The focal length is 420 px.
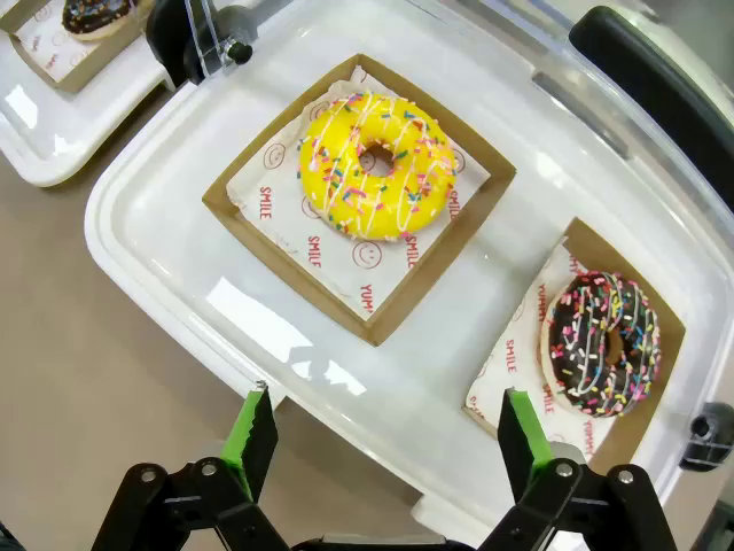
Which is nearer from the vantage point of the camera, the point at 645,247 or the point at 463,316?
the point at 463,316

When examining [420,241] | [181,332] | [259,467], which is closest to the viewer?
[259,467]

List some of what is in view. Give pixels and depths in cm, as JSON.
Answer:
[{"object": "yellow donut", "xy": [376, 167], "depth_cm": 25.2}, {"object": "chocolate sprinkled donut", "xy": [602, 342], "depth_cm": 22.3}]

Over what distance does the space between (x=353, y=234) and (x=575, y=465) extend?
0.566 ft

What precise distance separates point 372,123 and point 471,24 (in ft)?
0.514

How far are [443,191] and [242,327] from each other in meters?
0.141

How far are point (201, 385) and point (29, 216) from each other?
0.191 m

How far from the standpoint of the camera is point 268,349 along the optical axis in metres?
0.236

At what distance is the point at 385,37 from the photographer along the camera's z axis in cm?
27.8

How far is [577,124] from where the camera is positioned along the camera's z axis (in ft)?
0.938

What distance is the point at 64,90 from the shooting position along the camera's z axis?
23.3 cm

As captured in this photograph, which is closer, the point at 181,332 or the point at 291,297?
the point at 181,332

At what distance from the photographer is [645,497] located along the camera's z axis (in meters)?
0.074

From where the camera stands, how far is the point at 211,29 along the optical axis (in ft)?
0.651

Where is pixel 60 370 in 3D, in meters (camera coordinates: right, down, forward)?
(-0.210, 0.058, 0.226)

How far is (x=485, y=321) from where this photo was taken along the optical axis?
25.3 cm

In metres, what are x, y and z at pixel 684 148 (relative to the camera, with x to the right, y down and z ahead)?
(0.077, -0.033, 0.076)

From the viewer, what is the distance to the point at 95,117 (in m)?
0.238
